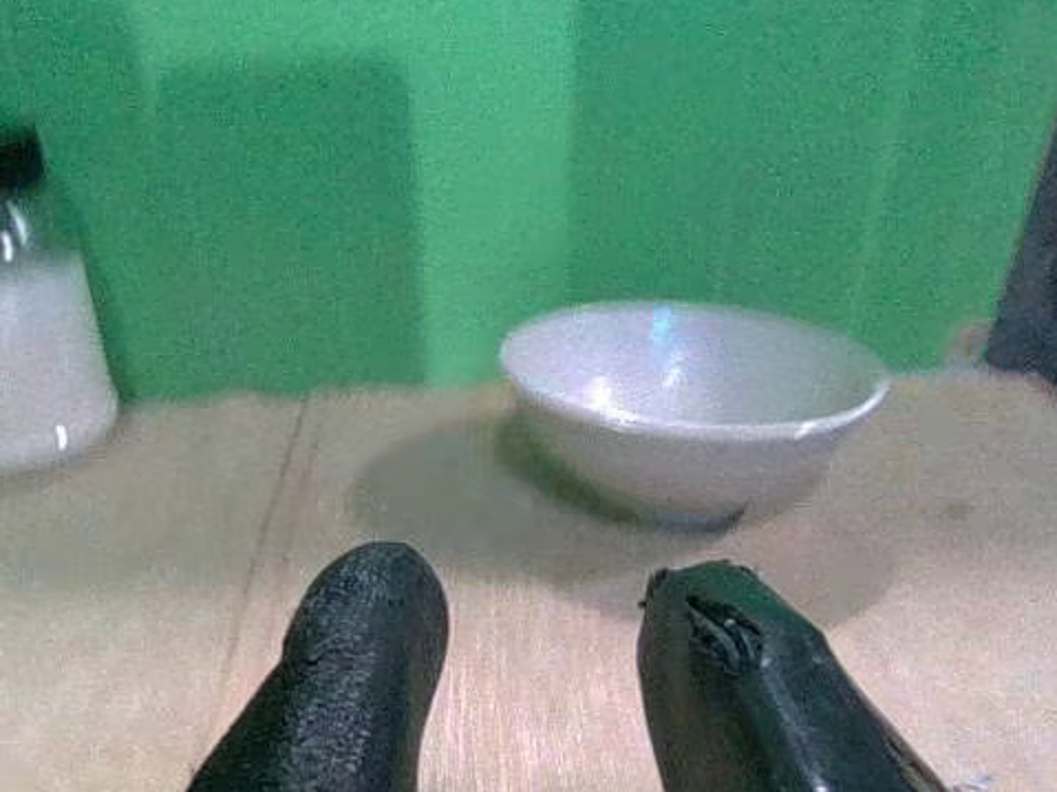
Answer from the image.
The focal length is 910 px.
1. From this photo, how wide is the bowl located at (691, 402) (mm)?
about 133 mm
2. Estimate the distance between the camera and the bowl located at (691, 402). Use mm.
about 444 mm
